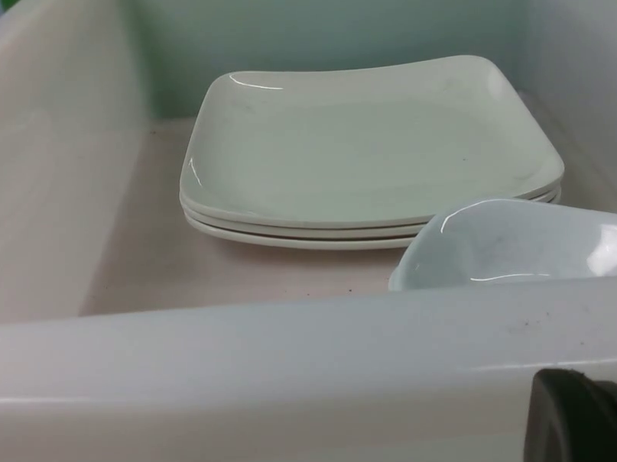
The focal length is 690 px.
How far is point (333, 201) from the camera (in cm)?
43.7
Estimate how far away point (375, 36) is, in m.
0.574
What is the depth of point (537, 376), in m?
0.113
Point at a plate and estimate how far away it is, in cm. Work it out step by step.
Location: (330, 150)
Opposite edges: (185, 158), (543, 132)
Span in the image = √((543 - 185)² + (158 - 132)²) = 359 px
Real span ≈ 23.5 cm
Depth = focal length × real span / span in the image = 690 × 23.5 / 359 = 45.2 cm
